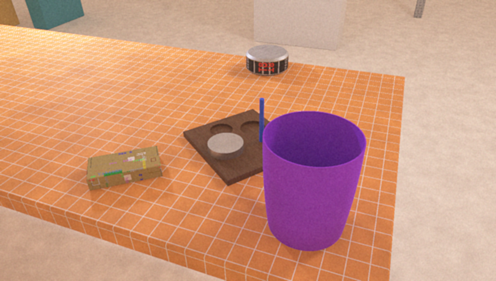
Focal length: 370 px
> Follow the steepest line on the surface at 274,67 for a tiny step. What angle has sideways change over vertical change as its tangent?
0 degrees
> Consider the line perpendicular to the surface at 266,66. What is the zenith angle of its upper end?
90 degrees
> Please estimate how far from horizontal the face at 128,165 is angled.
0 degrees
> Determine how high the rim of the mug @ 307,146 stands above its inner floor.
11.0 cm
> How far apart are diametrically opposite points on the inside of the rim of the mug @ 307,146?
9.2 cm
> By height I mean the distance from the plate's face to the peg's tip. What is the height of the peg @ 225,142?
1.1 cm
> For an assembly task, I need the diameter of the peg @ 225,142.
4.9 cm
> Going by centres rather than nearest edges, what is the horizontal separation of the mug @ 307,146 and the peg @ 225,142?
15.6 cm
